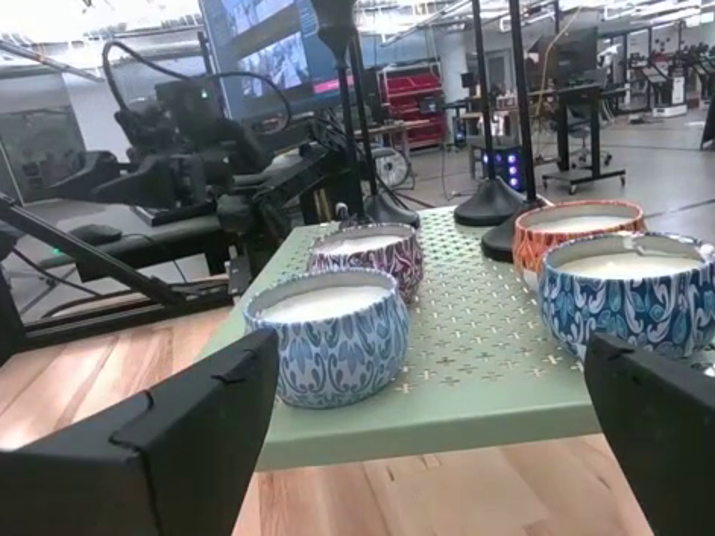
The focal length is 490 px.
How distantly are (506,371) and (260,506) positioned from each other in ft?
0.80

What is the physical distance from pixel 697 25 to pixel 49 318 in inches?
245.00

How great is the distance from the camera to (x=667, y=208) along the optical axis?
3741 millimetres

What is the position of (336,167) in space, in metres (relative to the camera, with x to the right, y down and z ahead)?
(-0.037, -0.182, 0.898)

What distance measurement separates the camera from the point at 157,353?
24.77 inches

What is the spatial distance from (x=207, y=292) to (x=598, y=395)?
72.2 centimetres

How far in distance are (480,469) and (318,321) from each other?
23.6 centimetres

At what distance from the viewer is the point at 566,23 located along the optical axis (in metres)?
4.20

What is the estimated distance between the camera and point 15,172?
4.45 metres

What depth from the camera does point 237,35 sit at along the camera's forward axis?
4.274 ft

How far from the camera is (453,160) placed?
4.90 meters

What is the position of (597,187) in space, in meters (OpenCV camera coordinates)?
(2.296, -0.769, 4.544)

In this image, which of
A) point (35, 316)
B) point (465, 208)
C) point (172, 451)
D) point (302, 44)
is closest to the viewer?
point (172, 451)

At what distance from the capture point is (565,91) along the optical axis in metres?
4.11

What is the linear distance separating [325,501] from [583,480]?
0.567 feet

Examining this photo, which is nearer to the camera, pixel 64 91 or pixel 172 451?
pixel 172 451

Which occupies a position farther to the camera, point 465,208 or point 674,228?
point 674,228

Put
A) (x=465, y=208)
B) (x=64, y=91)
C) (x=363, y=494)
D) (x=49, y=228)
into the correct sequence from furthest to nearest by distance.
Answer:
(x=64, y=91)
(x=49, y=228)
(x=465, y=208)
(x=363, y=494)

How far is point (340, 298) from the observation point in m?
0.19

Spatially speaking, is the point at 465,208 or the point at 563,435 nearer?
the point at 563,435

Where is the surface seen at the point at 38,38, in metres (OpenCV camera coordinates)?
(-2.671, -1.926, 4.269)

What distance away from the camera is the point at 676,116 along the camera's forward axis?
526.5 cm

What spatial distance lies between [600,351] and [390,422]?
8.1 cm
